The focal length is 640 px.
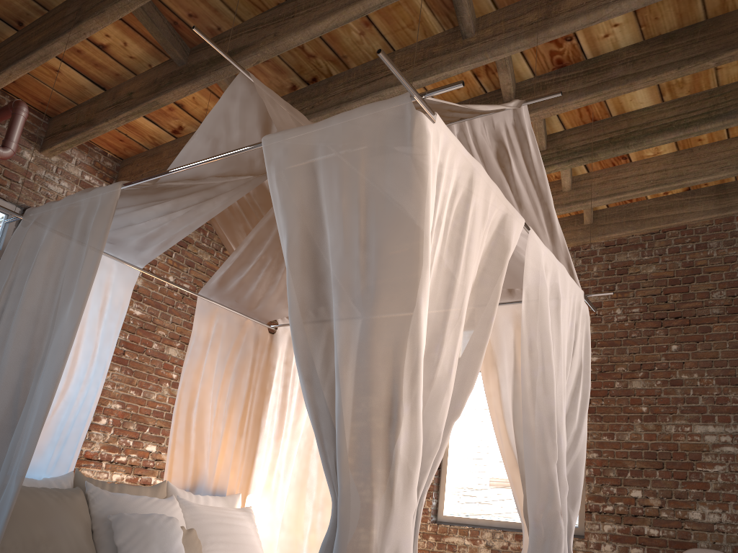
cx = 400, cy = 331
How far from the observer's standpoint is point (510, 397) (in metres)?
3.33

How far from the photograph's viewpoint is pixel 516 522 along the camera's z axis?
503cm

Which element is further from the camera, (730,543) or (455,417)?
(730,543)

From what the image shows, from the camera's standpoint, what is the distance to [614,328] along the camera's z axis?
198 inches

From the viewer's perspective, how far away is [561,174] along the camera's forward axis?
466 cm

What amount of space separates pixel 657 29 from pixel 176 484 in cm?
376

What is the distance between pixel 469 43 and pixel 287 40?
3.20ft

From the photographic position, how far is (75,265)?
268cm

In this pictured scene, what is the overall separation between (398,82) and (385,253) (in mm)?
2178

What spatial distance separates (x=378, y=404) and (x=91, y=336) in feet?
7.45

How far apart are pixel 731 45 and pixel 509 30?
1.14 m

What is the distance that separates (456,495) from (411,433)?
387 cm

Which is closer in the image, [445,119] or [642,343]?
[445,119]

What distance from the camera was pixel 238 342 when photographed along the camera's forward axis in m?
4.25

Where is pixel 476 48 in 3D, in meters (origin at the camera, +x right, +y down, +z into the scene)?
(0.40, -1.52, 3.41)

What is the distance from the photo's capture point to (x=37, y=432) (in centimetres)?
235

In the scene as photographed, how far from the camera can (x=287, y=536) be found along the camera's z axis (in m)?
3.88

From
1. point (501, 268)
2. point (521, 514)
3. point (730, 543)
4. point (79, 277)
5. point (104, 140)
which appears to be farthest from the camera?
point (104, 140)

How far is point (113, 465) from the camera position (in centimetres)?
481

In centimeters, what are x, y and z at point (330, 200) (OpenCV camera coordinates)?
(-22, -42, 202)

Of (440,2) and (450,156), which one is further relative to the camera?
(440,2)

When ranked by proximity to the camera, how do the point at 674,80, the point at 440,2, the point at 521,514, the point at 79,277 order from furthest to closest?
the point at 674,80 → the point at 440,2 → the point at 521,514 → the point at 79,277

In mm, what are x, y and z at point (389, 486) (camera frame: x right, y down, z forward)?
(-28, 409, 1678)
